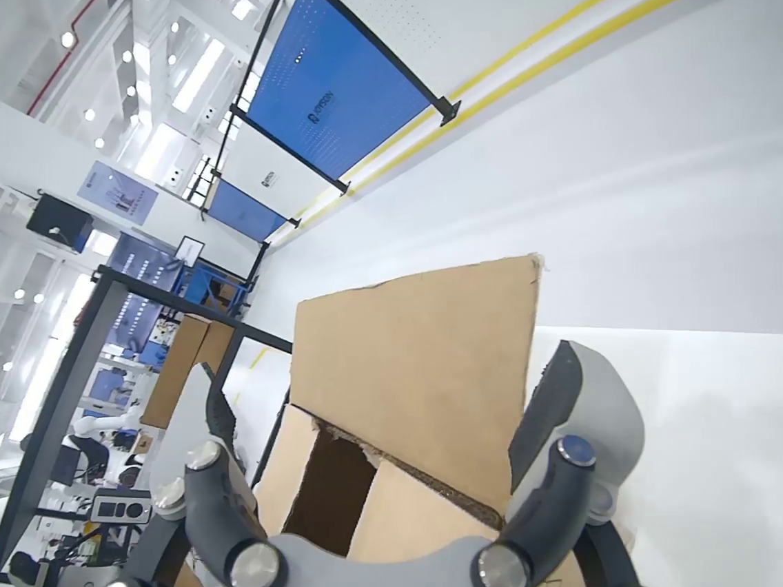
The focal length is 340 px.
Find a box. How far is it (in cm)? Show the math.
Position in the image: (201, 340)
Edges: (163, 427), (210, 321)
Apparent span = sqrt((210 - 163)**2 + (427 - 321)**2) = 116 px
True span ~ 28.8 cm
Distance = focal length * true span / apparent span = 340 * 28.8 / 116 = 84.4 cm
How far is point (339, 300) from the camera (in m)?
0.31
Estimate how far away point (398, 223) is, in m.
2.06
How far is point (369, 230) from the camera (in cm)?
235.3
